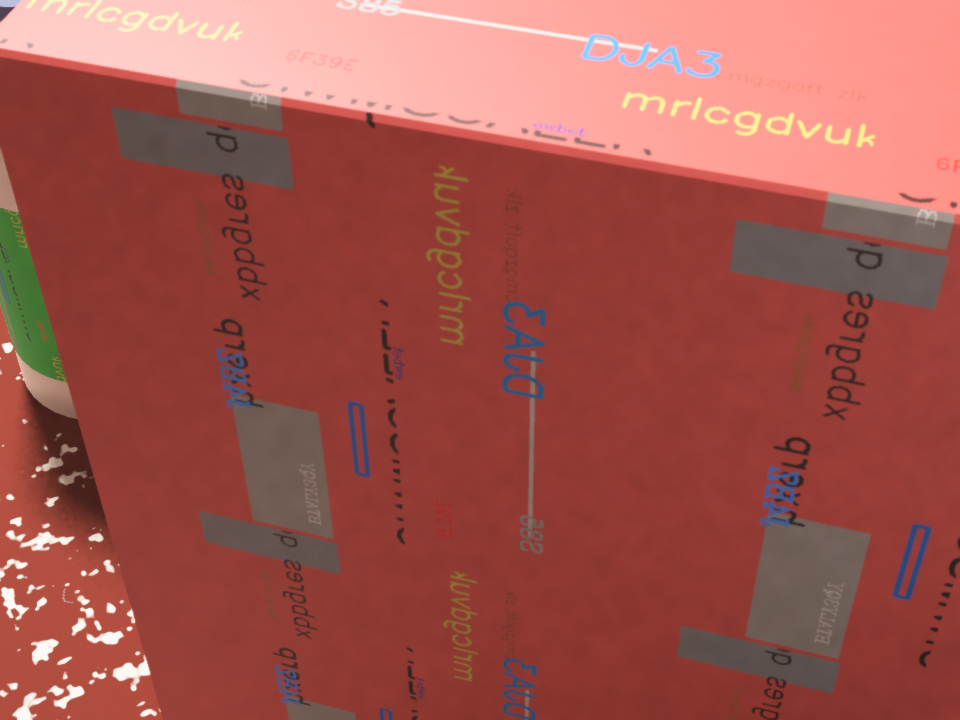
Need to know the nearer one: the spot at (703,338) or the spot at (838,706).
the spot at (703,338)
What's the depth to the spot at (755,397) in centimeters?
20.6 cm
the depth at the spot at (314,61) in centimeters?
20.1 cm
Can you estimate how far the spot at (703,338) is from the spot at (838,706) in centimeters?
7.9 cm
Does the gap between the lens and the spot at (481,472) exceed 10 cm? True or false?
true
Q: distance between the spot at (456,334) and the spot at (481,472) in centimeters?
2.8 cm
